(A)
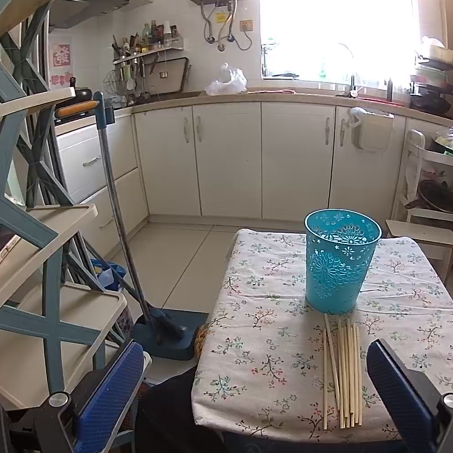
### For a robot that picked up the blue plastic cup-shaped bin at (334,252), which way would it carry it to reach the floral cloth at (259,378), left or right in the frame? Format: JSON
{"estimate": "left"}

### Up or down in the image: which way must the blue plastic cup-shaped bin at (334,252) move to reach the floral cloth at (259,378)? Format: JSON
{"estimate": "down"}

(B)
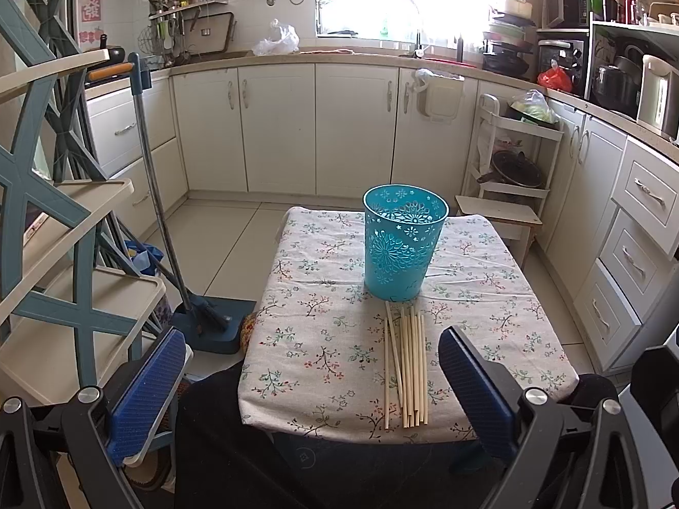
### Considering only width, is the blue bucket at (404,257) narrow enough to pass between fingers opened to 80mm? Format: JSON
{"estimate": false}

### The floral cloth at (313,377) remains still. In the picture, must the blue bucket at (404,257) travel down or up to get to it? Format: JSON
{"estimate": "down"}

